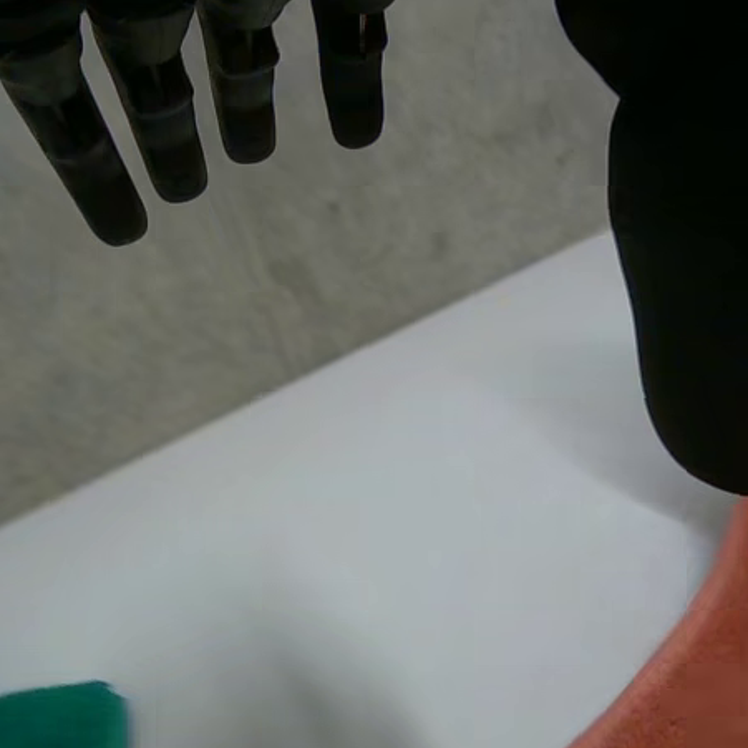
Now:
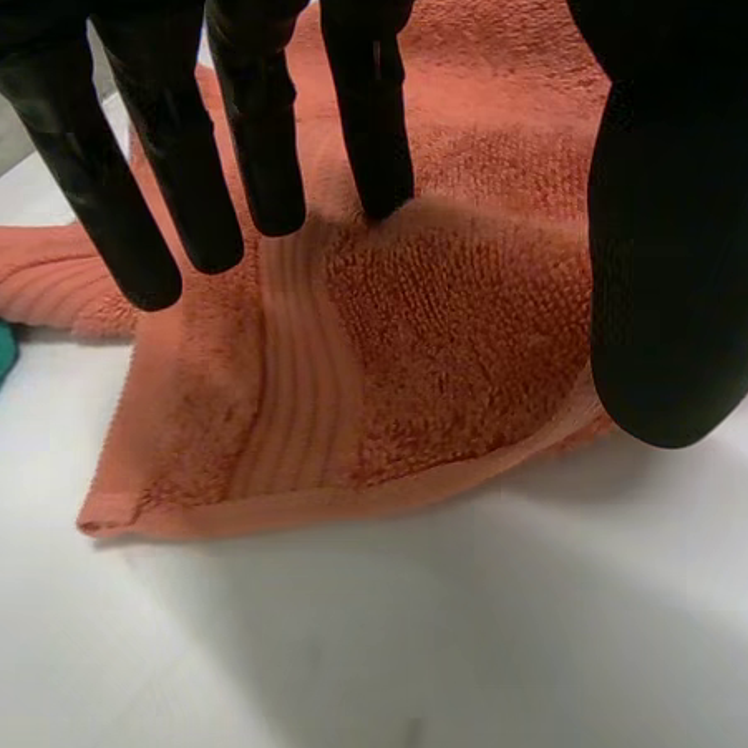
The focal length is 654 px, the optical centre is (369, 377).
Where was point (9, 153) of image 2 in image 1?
[177, 427]
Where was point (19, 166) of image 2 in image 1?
[181, 443]
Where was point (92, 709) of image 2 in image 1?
out of view
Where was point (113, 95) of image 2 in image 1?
[278, 394]
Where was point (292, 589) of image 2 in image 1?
out of view
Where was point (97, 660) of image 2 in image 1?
out of view
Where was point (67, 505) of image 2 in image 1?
out of view
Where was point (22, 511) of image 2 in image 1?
out of view
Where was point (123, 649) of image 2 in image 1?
out of view
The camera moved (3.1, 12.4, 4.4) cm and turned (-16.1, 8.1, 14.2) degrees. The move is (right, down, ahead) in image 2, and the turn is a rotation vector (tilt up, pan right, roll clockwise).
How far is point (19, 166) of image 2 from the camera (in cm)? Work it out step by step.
Match in image 1: (181, 443)
Lens distortion: small
Corrected for the turn = (181, 443) rotated by (16.1, -8.1, -14.2) degrees = (76, 317)
Disparity in y = 317 - 166 = 151 px
Pixels from centre = 317 - 377 = -60 px
Depth = (focal length * move down - pixels from centre * move ahead) / disparity = (654 * 12.4 - (-60) * 4.4) / 151 = (8109.6 - (-264)) / 151 = 8373.6 / 151 = 55.5 cm
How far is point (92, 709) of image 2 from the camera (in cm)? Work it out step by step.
Match in image 1: out of view, so can't triangulate
Estimated depth ≈ 13.8 cm
